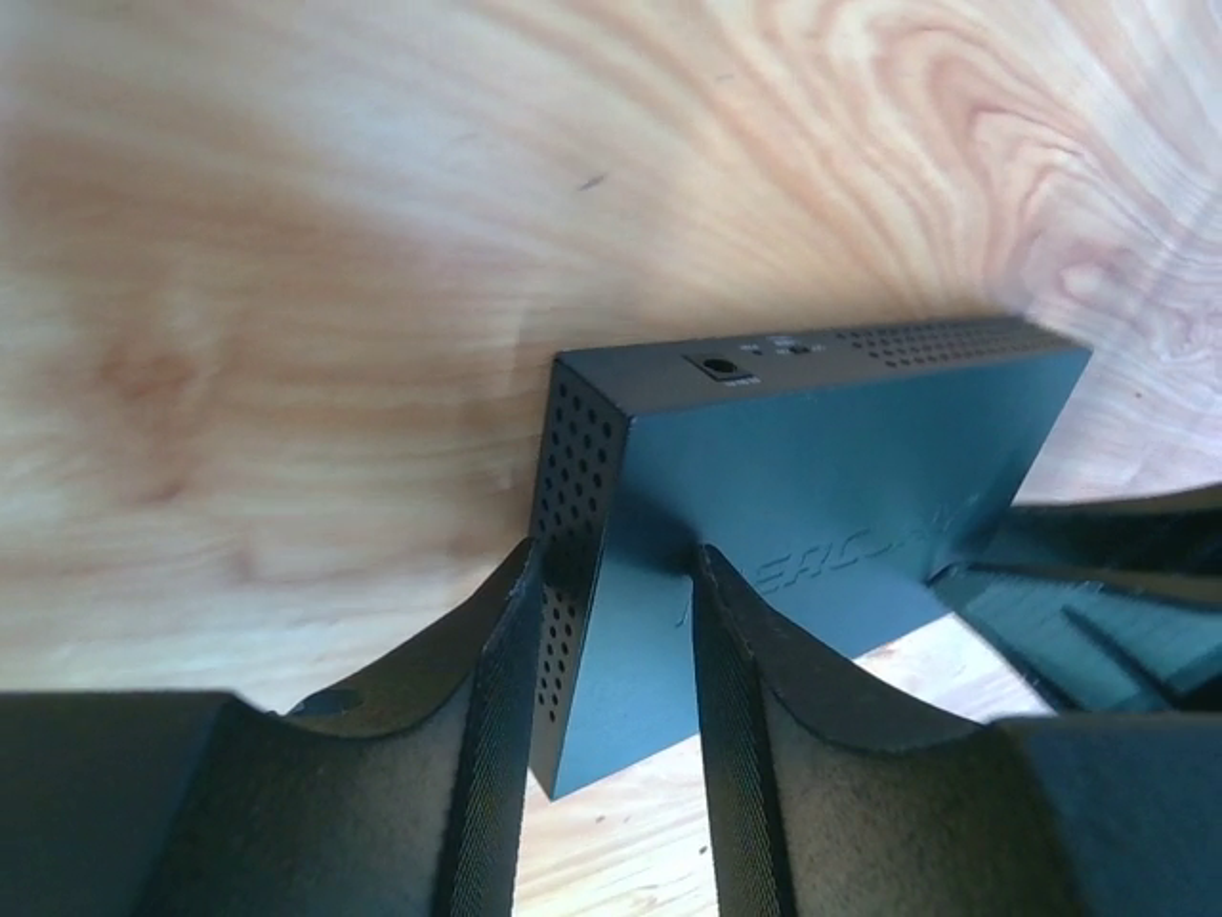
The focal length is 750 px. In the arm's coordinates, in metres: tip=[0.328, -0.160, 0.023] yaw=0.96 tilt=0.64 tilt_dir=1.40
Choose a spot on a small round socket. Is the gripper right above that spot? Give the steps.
Small round socket: pixel (722, 363)
Spot straight below the gripper: (618, 566)
Error right in the image ≈ 0.027 m
Error up in the image ≈ 0.036 m
Image right, in the arm's axes = (cos(yaw), sin(yaw)) = (cos(0.96), sin(0.96)) = (0.574, 0.819)
Image up, in the arm's axes = (-sin(yaw), cos(yaw)) = (-0.819, 0.574)
Move = error right × image right + error up × image up = 0.027 × (0.574, 0.819) + 0.036 × (-0.819, 0.574) = (-0.014, 0.043) m
New position = tip + move = (0.328, -0.160) + (-0.014, 0.043) = (0.314, -0.117) m
Length of the move = √((-0.014)² + 0.043²) = 0.045 m
Lined up (within 0.02 m)? 0.045 ≥ 0.02, so no
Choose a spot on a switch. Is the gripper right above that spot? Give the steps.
Switch: pixel (842, 459)
Spot straight below the gripper: (618, 566)
Error right in the image ≈ 0.050 m
Error up in the image ≈ 0.013 m
Image right, in the arm's axes = (cos(yaw), sin(yaw)) = (cos(0.96), sin(0.96)) = (0.574, 0.819)
Image up, in the arm's axes = (-sin(yaw), cos(yaw)) = (-0.819, 0.574)
Move = error right × image right + error up × image up = 0.050 × (0.574, 0.819) + 0.013 × (-0.819, 0.574) = (0.018, 0.048) m
New position = tip + move = (0.328, -0.160) + (0.018, 0.048) = (0.346, -0.112) m
Length of the move = √(0.018² + 0.048²) = 0.051 m
Lined up (within 0.02 m)? 0.051 ≥ 0.02, so no
